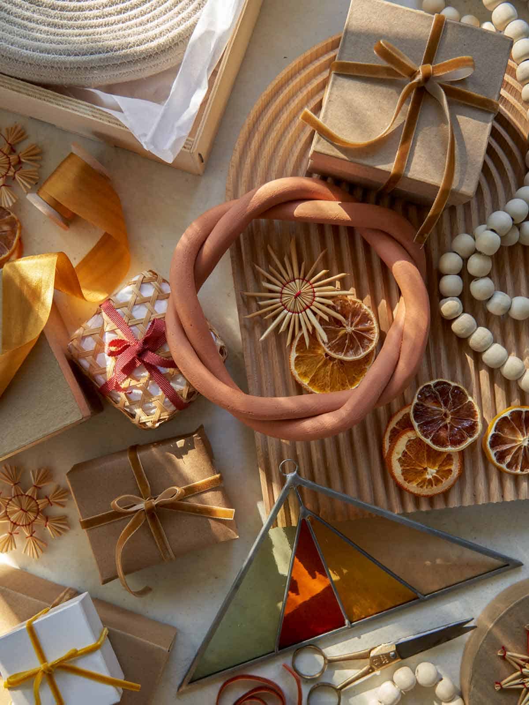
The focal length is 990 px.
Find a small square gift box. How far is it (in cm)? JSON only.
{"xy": [150, 504], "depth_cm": 77.0}
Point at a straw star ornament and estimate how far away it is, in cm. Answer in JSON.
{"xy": [296, 295], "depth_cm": 77.2}
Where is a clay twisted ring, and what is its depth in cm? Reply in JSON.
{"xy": [303, 211], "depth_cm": 75.3}
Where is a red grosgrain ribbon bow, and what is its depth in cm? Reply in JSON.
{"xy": [139, 355], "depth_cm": 75.4}
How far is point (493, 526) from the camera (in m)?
0.825
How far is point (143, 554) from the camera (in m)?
0.787
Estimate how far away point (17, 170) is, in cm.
82.3
